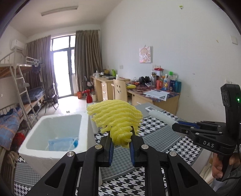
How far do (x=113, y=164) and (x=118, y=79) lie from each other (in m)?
1.90

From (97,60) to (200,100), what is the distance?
12.197 ft

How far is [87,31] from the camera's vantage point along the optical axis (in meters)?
2.75

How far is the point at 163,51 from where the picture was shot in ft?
3.67

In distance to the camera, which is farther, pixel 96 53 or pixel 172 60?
pixel 96 53

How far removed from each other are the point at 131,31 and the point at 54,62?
316.0 cm

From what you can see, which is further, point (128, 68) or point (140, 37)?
point (128, 68)

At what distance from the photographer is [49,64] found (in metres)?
2.52

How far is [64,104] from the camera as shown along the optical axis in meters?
2.69

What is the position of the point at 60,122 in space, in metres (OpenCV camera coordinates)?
(-0.189, 0.052, 0.242)

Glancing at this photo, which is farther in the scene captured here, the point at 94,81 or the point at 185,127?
the point at 94,81

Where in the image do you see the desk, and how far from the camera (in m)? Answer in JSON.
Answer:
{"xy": [158, 135], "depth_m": 0.381}

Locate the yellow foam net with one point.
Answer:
(116, 117)

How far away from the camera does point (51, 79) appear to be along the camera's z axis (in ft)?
9.14

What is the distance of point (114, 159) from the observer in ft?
0.93

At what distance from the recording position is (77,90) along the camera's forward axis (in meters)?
3.59

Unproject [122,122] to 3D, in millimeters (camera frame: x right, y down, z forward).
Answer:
(1, 20, 102)

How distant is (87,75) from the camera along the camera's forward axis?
11.368 ft

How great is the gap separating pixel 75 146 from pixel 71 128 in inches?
3.86

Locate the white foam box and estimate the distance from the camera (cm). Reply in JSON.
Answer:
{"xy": [53, 135], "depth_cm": 24.1}
